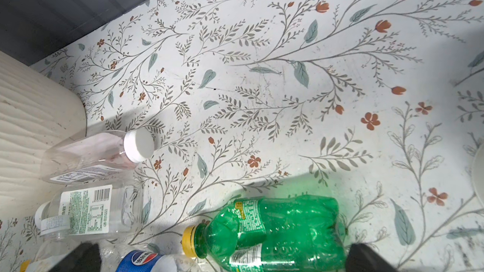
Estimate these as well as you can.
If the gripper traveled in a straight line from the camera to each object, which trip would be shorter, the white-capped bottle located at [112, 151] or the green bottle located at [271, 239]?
The green bottle
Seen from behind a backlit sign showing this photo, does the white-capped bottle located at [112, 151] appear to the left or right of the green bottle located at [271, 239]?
Right
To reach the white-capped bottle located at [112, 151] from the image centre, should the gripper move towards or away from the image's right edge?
Away from
